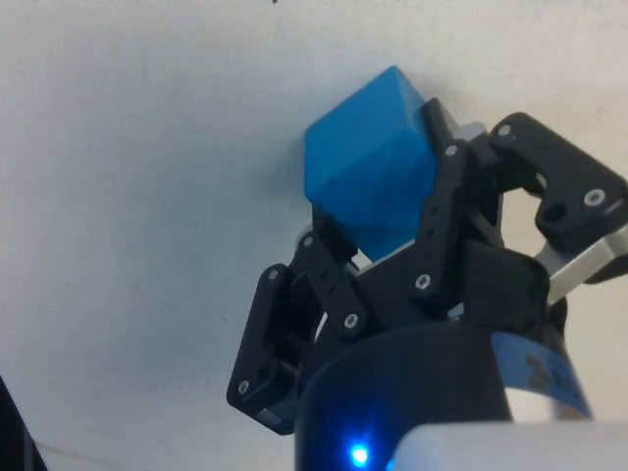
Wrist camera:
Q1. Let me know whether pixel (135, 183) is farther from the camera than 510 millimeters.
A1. nope

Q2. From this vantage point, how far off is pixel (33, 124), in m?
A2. approximately 0.270 meters

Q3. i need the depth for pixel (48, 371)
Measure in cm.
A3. approximately 39.4 centimeters

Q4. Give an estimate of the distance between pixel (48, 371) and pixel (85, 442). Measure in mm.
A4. approximately 87 millimeters

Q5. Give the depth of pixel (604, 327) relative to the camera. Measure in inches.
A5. approximately 13.8 inches

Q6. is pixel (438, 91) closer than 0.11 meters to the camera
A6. nope

